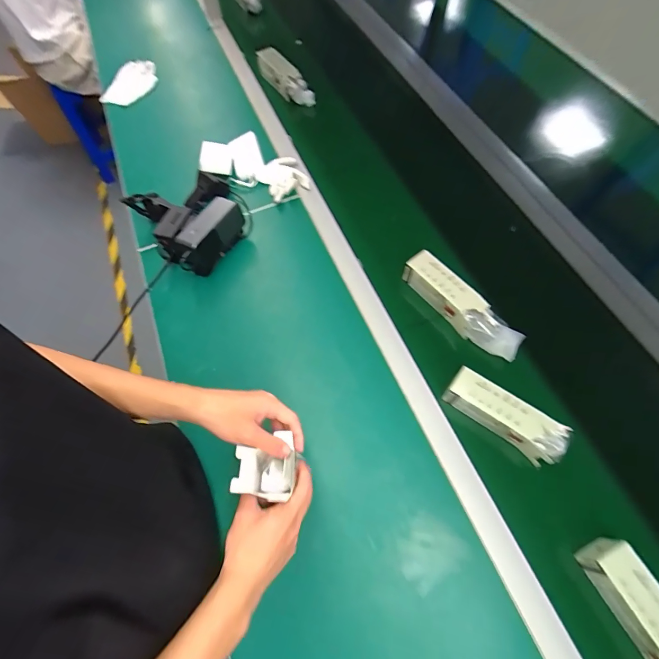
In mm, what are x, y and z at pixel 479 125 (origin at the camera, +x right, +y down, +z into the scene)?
(323, -439, 761)

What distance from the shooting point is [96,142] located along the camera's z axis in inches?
68.86

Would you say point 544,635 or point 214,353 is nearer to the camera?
point 544,635

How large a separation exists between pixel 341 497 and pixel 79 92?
6.184 ft

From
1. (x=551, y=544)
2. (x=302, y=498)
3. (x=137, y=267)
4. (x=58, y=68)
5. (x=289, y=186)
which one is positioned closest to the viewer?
(x=302, y=498)

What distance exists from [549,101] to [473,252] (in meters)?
0.63

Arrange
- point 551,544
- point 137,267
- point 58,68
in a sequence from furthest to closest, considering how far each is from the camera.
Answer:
point 137,267 → point 58,68 → point 551,544

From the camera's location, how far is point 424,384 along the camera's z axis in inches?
21.88

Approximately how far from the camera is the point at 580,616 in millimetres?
481

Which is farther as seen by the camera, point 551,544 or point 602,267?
point 602,267

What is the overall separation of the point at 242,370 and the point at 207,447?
135 millimetres

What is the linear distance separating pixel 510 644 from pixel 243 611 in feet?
1.05

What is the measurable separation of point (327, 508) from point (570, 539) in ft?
1.15

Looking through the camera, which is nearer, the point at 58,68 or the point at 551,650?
the point at 551,650

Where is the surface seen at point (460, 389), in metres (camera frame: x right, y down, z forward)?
(0.191, 0.088, 0.516)

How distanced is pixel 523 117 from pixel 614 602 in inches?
49.45

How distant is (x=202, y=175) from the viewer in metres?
0.74

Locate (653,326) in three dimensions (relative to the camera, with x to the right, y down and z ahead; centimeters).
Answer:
(51.7, -0.5, 56.5)

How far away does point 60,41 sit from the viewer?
1.36 m

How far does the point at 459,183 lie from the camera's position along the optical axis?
0.79m

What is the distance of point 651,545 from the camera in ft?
1.50

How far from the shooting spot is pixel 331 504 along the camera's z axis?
51.8cm

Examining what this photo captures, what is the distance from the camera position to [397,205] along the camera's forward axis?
814 mm
